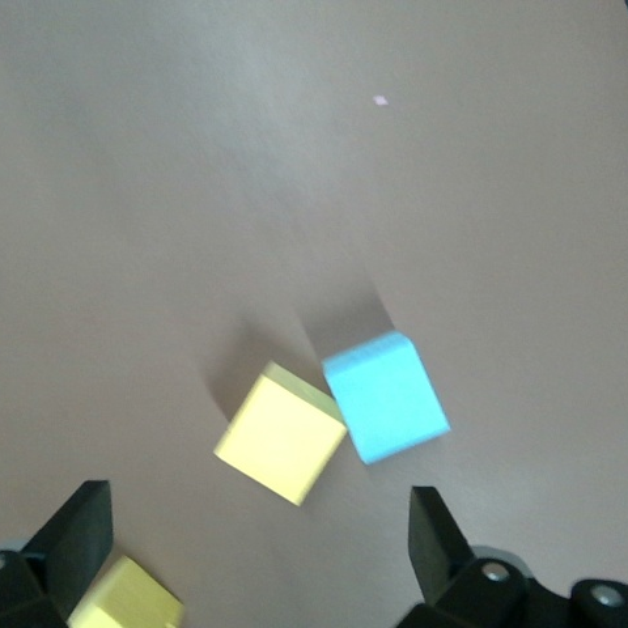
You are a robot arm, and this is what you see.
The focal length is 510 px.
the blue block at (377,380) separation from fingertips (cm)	16
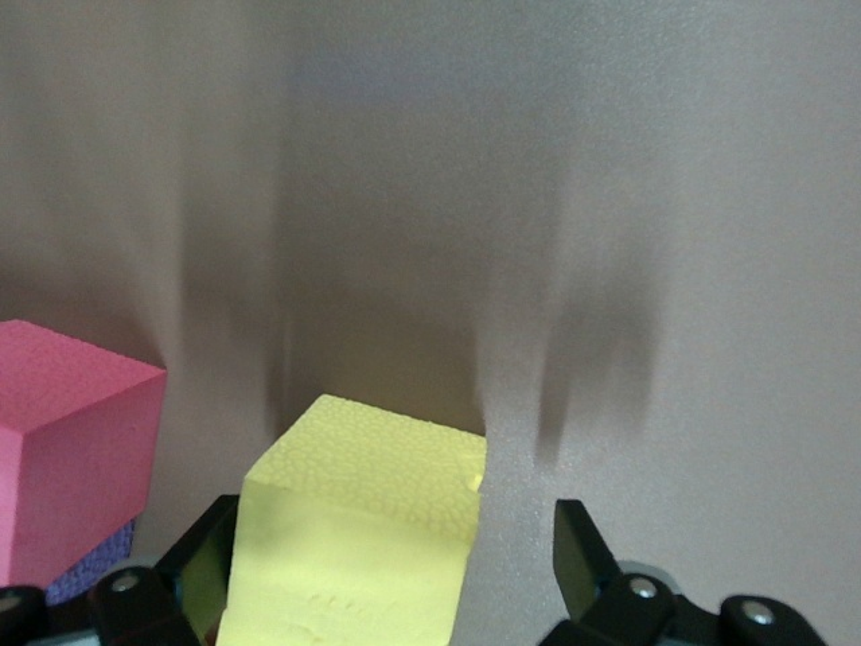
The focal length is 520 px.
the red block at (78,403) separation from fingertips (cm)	10
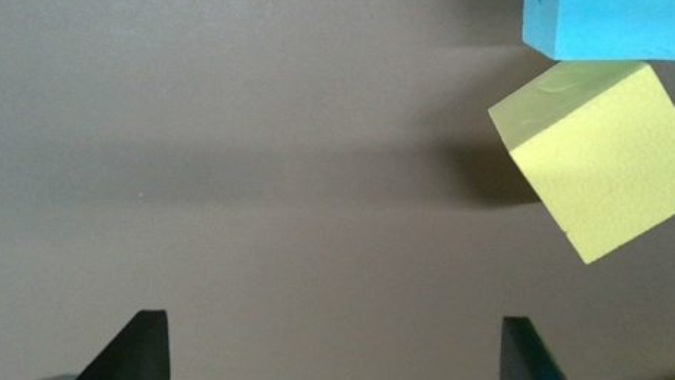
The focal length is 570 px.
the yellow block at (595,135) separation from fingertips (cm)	12
